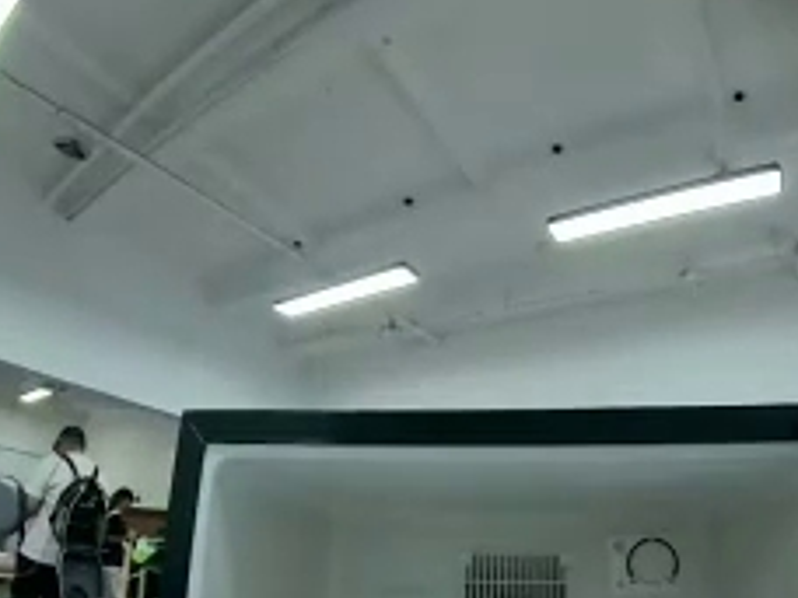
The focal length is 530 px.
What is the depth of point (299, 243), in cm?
411.1
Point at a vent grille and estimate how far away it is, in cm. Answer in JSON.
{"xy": [502, 582], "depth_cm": 44.2}
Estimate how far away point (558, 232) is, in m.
2.821
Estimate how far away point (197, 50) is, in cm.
232.1
